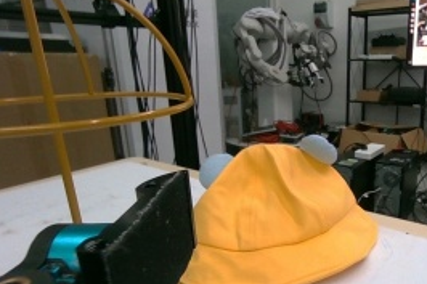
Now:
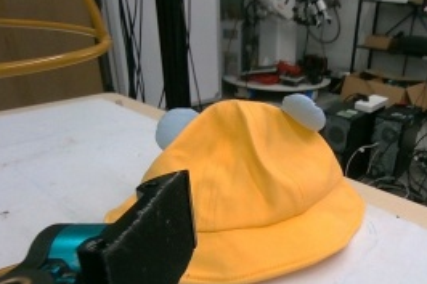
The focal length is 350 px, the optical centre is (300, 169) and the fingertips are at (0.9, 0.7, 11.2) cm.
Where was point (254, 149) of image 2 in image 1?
[282, 181]
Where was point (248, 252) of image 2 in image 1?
[285, 265]
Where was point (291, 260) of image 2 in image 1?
[322, 269]
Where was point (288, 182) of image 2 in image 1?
[313, 205]
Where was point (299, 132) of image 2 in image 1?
[315, 166]
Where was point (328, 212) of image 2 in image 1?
[347, 230]
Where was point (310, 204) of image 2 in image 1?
[332, 224]
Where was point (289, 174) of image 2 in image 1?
[313, 199]
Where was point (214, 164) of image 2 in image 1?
[249, 196]
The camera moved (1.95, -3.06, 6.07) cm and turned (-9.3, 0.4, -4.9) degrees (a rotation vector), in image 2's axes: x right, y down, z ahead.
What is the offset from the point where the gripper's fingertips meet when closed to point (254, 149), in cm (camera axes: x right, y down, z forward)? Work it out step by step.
Match in image 1: (282, 181)
Lens distortion: small
Without the rotation = (282, 181) rotated by (9.3, -0.4, 4.9) degrees = (281, 122)
Shift in x = 281 - 254 = 27 px
Pixels from centre = 281 - 300 = -19 px
Depth = (focal length * move right - pixels from centre * move ahead) / shift = (350 * 1.95 - (-19) * 6.07) / 27 = (682.5 - (-115.33)) / 27 = 797.83 / 27 = 29.5 cm
Right of the camera = (x - centre x) * depth / focal length = (254 - 300) * 29.5 / 350 = -3.9 cm
Down from the camera = (y - centre y) * depth / focal length = (149 - 169) * 29.5 / 350 = -1.7 cm
From the fingertips = (right, down, depth) - fingertips = (-3.9, -1.7, 29.5) - (0.9, 0.7, 11.2) = (-4.8, -2.4, 18.3) cm
Between the fingers? no
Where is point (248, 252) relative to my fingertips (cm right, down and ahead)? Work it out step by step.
Match in image 1: (285, 265)
Lens distortion: small
Without the rotation = (285, 265) rotated by (9.3, -0.4, 4.9) degrees = (278, 204)
Shift in y = 204 - 252 = -48 px
Pixels from centre = 204 - 169 = 35 px
Depth = (focal length * move down - pixels from centre * move ahead) / shift = (350 * (-3.06) - 35 * 6.07) / (-48) = (-1071 - 212.45) / (-48) = -1283.45 / (-48) = 26.7 cm
Right of the camera = (x - centre x) * depth / focal length = (248 - 300) * 26.7 / 350 = -4.0 cm
Down from the camera = (y - centre y) * depth / focal length = (252 - 169) * 26.7 / 350 = 6.3 cm
From the fingertips = (right, down, depth) - fingertips = (-4.0, 6.3, 26.7) - (0.9, 0.7, 11.2) = (-4.9, 5.6, 15.5) cm
Between the fingers? no
